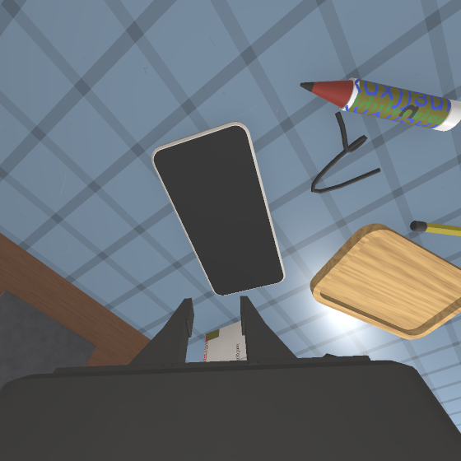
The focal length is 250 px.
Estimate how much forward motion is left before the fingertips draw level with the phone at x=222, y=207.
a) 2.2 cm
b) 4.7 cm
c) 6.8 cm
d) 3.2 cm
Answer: c
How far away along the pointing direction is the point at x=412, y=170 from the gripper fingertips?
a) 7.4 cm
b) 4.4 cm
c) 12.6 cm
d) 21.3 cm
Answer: a
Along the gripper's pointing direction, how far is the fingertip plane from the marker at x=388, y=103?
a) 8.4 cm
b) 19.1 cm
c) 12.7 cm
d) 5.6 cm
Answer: d
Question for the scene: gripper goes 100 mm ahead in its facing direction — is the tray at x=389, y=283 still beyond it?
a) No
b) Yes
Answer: a
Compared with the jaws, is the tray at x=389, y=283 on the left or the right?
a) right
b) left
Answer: a
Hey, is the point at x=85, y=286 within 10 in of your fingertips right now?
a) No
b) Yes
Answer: b
